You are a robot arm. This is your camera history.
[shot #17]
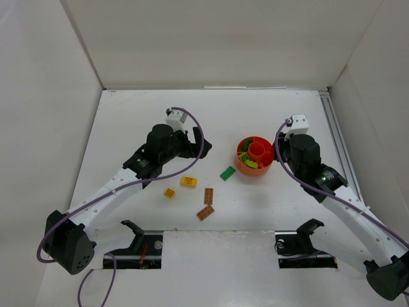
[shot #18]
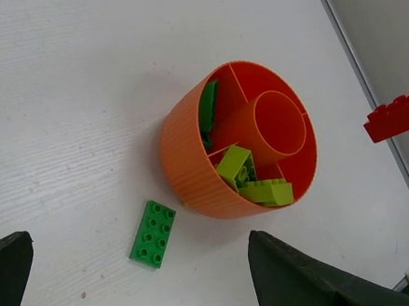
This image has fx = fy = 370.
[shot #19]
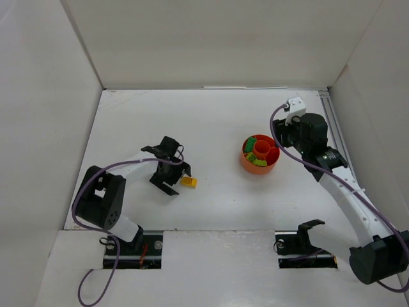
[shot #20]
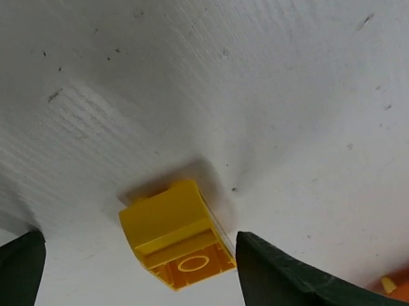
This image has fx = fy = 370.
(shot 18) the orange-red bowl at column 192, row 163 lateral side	Right
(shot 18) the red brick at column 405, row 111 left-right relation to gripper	Right
